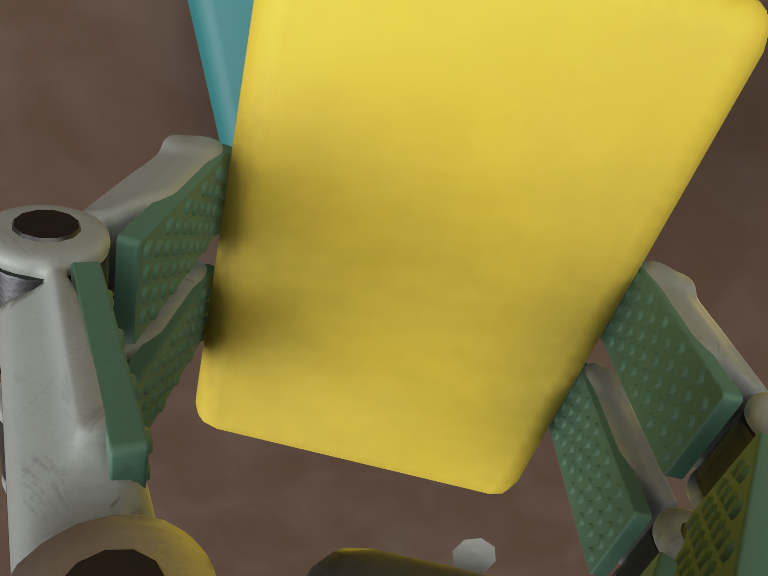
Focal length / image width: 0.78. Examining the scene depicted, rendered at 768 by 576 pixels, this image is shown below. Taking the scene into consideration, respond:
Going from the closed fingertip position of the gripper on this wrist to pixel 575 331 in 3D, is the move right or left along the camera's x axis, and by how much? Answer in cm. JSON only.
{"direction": "right", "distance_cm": 3.7}

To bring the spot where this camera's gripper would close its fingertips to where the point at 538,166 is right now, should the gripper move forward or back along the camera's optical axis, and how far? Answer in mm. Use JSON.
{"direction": "back", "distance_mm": 22}

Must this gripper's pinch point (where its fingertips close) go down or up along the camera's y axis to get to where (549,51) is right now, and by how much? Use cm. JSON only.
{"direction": "up", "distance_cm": 4.7}

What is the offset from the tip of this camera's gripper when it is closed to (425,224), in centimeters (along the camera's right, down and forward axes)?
(0.3, -2.0, -1.4)

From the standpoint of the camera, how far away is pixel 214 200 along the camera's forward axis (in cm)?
12.4

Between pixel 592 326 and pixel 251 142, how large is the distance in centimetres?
8.2

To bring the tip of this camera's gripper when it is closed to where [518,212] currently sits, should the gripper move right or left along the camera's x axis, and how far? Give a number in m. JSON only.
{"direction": "right", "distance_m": 0.022}

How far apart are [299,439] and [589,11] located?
11.5cm

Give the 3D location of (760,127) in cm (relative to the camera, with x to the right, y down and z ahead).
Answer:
(14.9, -6.4, 24.0)

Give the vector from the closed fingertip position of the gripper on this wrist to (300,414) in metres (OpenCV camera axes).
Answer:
(-0.026, 0.025, 0.014)

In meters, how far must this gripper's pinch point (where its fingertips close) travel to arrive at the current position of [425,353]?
0.010

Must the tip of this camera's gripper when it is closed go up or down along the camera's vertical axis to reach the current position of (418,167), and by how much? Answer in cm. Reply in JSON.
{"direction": "up", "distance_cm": 3.0}

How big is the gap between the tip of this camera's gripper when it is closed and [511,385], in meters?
0.030

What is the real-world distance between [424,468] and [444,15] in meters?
0.108

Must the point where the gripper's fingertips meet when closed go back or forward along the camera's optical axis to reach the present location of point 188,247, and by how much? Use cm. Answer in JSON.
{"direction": "back", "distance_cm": 2.4}

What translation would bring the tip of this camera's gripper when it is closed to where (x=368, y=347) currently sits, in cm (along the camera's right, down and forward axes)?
(-0.9, 0.7, 0.3)

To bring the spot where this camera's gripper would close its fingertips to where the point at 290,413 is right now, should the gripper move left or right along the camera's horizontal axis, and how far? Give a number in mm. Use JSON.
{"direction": "left", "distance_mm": 28}

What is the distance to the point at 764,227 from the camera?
0.858 ft

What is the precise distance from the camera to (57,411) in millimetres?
63

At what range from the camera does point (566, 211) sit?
11.9 centimetres
